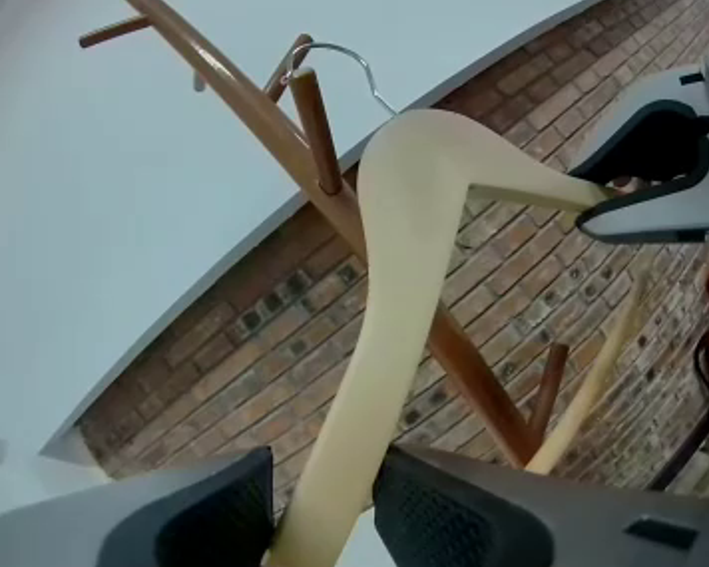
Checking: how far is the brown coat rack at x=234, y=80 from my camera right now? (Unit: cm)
Roughly 23.2 cm

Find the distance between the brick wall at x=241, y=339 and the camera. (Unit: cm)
Roughly 64.7 cm

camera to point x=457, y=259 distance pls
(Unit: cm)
Roughly 66.1 cm

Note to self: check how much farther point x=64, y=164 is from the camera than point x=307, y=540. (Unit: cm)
Roughly 43.4 cm

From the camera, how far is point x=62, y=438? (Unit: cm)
Roughly 58.0 cm

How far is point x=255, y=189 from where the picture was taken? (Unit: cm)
Roughly 52.2 cm

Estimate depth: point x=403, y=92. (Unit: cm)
Roughly 53.5 cm

